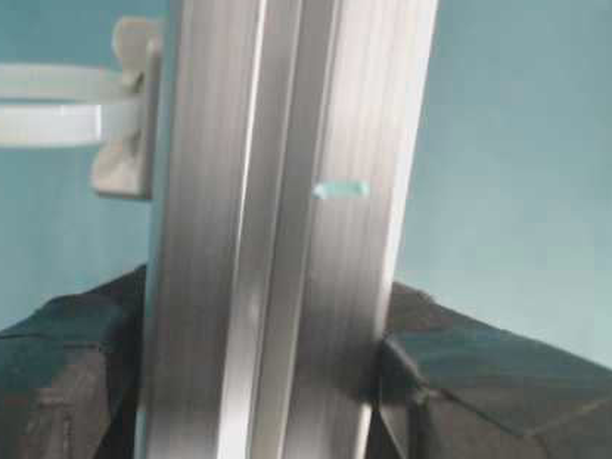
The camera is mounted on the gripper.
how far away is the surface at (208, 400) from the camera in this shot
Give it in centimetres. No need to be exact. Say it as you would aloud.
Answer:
twelve centimetres
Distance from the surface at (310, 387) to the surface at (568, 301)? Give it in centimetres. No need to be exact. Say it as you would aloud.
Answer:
thirty-two centimetres
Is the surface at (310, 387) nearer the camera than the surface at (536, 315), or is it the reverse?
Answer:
the surface at (310, 387)
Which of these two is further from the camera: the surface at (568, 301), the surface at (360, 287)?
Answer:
the surface at (568, 301)
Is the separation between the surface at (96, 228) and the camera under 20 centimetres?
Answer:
no
